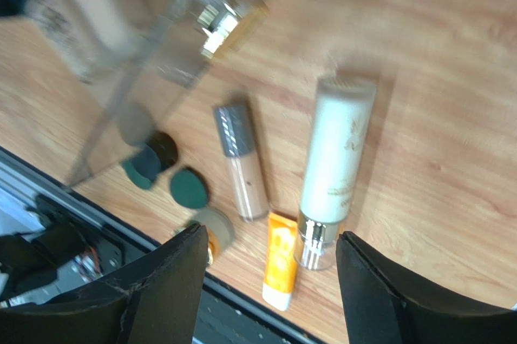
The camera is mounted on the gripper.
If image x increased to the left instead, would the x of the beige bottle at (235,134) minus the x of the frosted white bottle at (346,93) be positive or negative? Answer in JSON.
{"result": "positive"}
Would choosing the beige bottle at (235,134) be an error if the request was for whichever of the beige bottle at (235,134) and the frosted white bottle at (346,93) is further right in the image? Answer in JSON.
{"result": "yes"}
